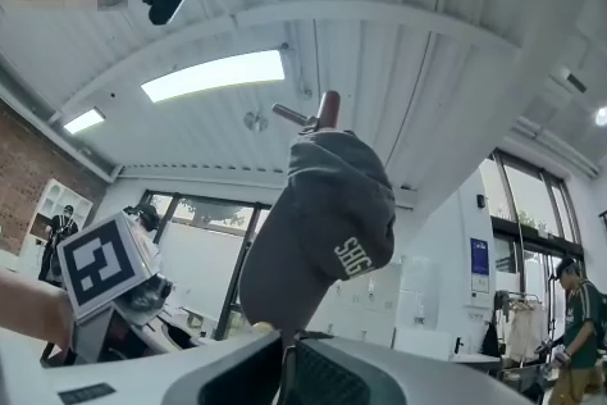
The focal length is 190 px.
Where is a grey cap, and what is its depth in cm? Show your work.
Pixel: (318, 230)
Opposite edges: (269, 215), (386, 262)
Apparent size = sqrt((386 - 269)^2 + (262 - 215)^2) = 126 px
Physical size: about 12.2 cm
Distance = focal length * physical size / apparent size = 190 * 12.2 / 126 = 18.4 cm
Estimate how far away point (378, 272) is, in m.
1.644
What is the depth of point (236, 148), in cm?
233.7
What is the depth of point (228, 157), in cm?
256.1
